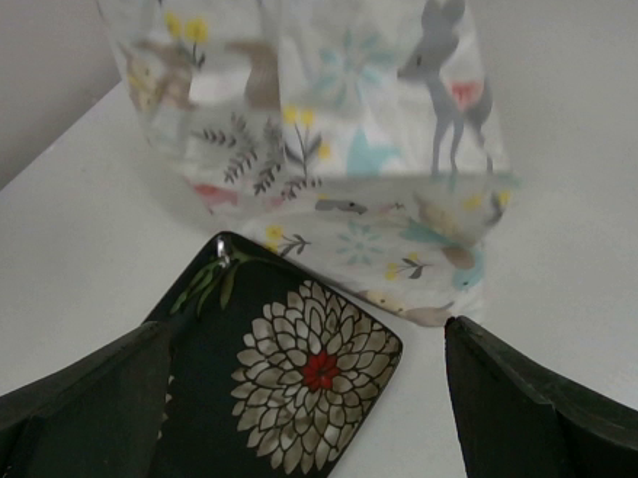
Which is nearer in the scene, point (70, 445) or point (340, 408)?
point (70, 445)

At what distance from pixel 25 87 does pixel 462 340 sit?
0.623 m

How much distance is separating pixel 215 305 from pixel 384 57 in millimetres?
260

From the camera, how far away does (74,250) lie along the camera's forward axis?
0.553 m

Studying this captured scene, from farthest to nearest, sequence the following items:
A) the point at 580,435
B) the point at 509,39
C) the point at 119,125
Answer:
the point at 119,125, the point at 509,39, the point at 580,435

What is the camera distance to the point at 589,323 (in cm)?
36.9

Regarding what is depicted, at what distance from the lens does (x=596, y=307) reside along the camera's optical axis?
37.2 cm

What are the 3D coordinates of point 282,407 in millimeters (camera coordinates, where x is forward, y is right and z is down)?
(401, -25, 119)

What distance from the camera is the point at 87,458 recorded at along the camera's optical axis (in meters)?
0.097

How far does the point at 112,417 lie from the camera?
108 millimetres

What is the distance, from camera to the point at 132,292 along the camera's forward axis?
506 millimetres

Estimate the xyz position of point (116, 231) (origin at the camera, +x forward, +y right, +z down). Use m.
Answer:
(0.547, -0.191, -0.007)

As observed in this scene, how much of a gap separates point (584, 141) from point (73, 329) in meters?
0.452

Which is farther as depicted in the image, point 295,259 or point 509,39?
point 509,39

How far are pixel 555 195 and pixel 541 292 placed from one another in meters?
0.078

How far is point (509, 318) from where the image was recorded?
0.387m

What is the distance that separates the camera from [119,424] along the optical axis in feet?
0.364

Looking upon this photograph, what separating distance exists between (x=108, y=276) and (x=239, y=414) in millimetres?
198

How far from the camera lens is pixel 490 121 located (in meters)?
0.284

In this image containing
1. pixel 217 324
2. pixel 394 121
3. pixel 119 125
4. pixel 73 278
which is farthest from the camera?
pixel 119 125

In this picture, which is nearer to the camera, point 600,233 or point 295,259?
point 600,233

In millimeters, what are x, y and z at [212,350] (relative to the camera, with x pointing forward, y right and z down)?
(440, -81, 86)
